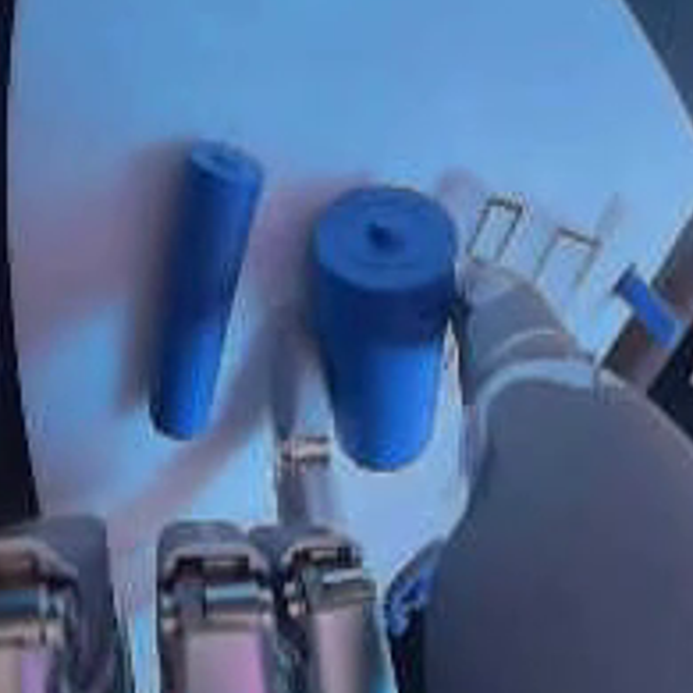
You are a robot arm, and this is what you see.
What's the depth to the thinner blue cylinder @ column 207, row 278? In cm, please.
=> The depth is 8.9 cm.
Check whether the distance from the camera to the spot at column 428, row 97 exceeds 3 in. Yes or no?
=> Yes
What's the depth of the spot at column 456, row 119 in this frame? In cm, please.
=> Roughly 12.6 cm from the viewpoint.
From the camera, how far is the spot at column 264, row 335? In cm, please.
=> 12.7 cm.
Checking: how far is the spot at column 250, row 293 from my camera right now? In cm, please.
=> The depth is 11.7 cm.
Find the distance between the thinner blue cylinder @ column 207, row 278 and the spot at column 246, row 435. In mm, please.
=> About 63 mm apart.
